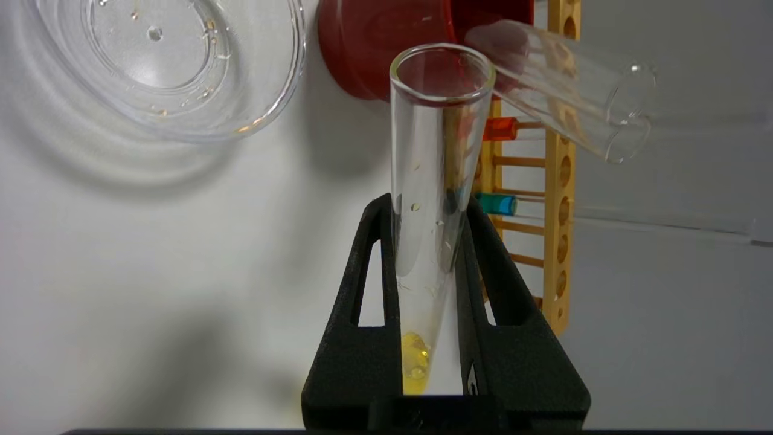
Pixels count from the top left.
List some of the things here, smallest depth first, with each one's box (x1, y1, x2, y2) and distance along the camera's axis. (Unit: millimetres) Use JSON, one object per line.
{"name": "clear plastic bowl", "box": [26, 0, 306, 143], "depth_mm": 171}
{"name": "red plastic cup", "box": [318, 0, 533, 102], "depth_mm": 189}

